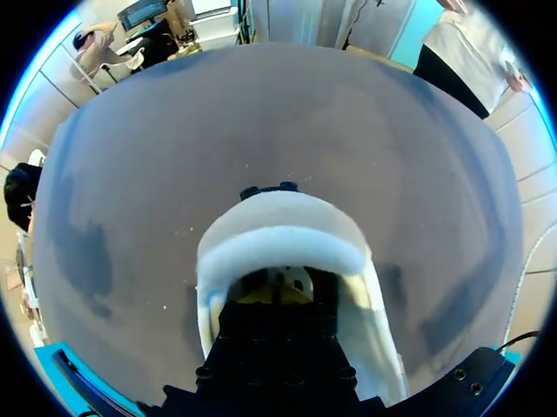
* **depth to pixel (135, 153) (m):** 0.18
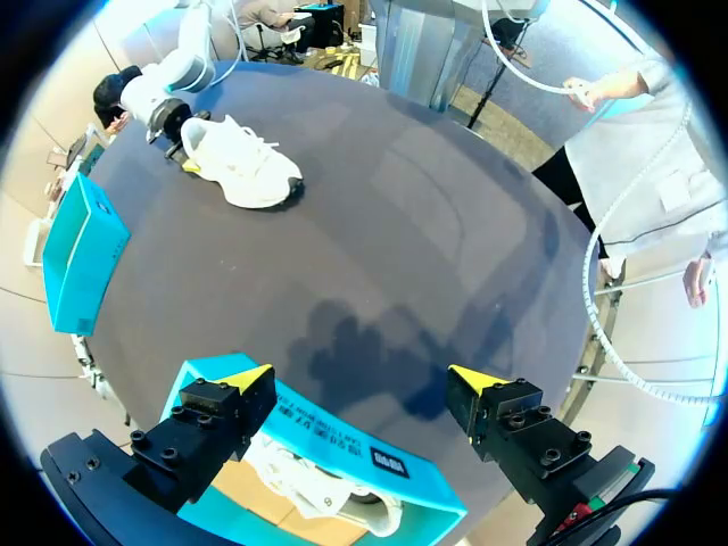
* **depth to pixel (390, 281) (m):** 0.36
